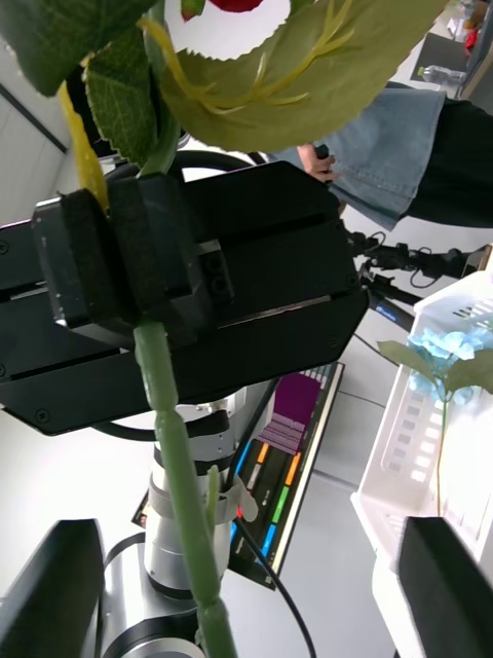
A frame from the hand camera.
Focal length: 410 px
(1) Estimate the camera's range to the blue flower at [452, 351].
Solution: 55.9 cm
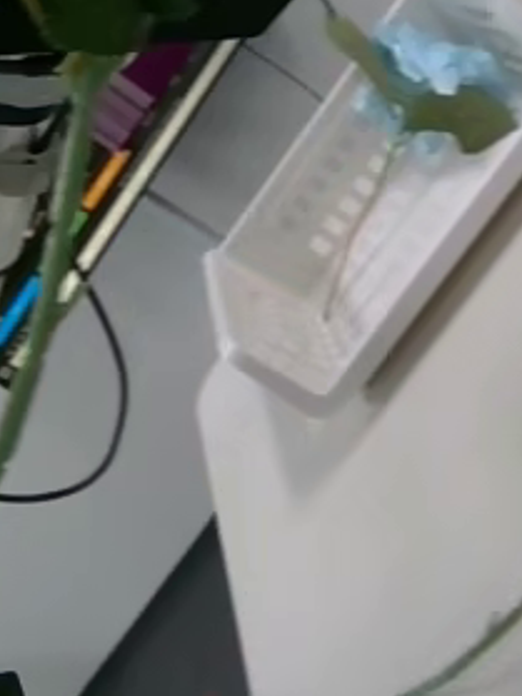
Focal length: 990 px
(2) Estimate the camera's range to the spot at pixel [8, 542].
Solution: 286.8 cm
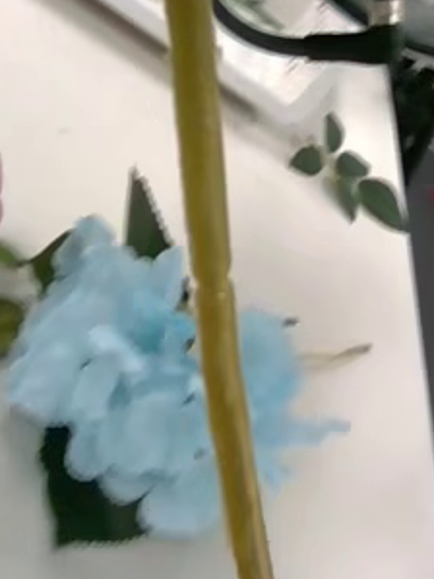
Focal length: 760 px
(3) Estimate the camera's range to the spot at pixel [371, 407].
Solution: 56.5 cm
